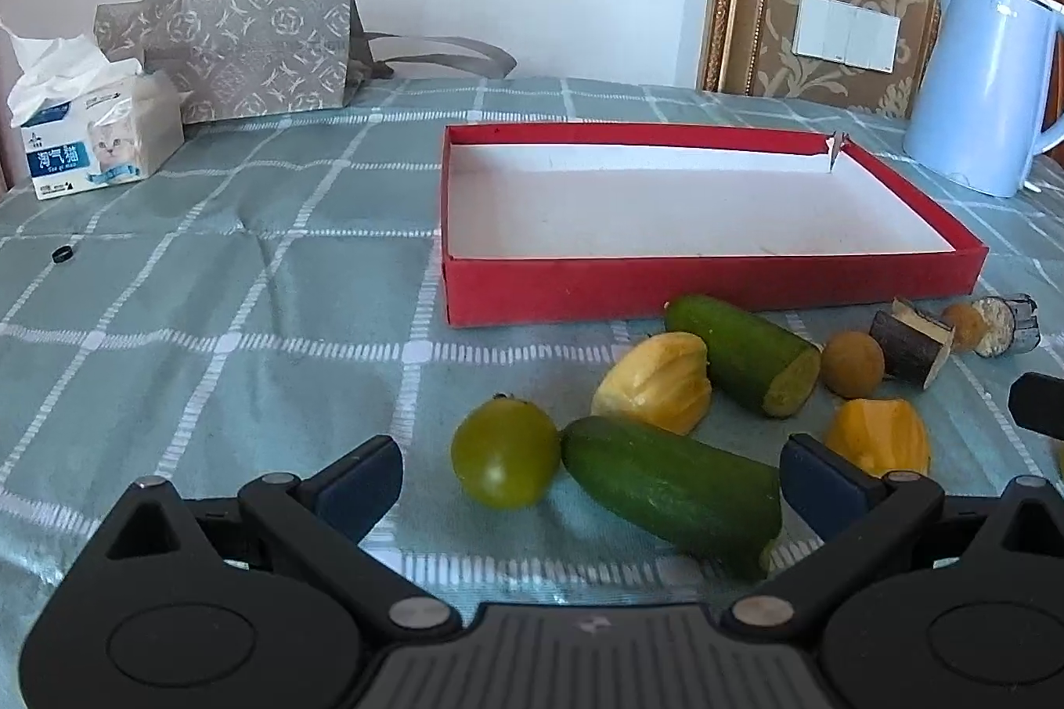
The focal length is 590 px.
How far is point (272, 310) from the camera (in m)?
0.25
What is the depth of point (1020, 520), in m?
0.07
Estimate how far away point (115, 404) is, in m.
0.18
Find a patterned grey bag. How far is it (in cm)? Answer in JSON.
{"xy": [232, 50], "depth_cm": 43.9}
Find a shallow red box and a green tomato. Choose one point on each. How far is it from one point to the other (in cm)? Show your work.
Shallow red box: at (697, 203), depth ≈ 38.0 cm
Green tomato: at (506, 453), depth ≈ 16.7 cm
Difference across the image ≈ 14.4 cm
Depth difference = 38.0 − 16.7 = 21.3 cm
Distance = √(difference across the image² + depth difference²) = √(14.4² + 21.3²) = 25.7 cm
